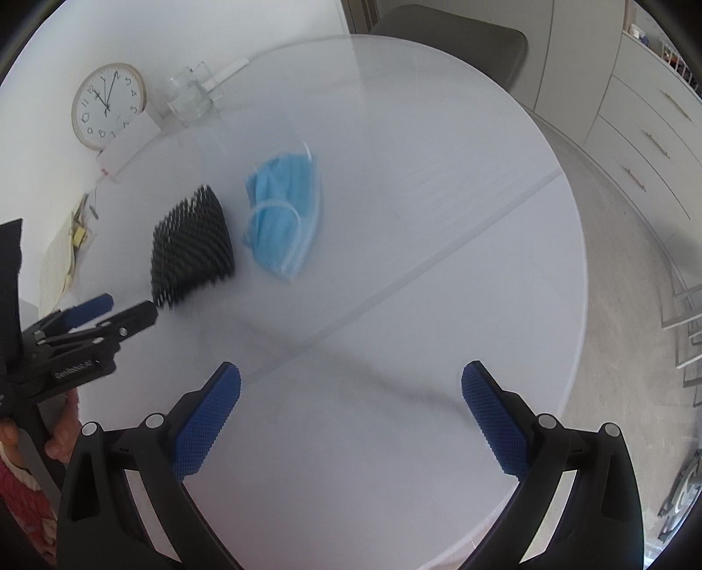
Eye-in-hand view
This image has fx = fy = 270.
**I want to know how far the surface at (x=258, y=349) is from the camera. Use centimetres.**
Around 22.4 cm

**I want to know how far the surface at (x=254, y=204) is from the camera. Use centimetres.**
Around 22.8 cm

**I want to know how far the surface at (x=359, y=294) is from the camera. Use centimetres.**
Around 22.3 cm

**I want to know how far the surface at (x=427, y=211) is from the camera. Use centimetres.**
Around 23.8 cm

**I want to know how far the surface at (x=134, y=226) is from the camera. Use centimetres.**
Around 34.3 cm

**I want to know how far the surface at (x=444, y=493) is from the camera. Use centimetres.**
Around 15.3 cm

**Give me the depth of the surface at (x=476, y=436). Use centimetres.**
Around 16.5 cm

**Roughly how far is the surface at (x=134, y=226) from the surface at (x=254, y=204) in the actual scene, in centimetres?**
Around 30.4 cm

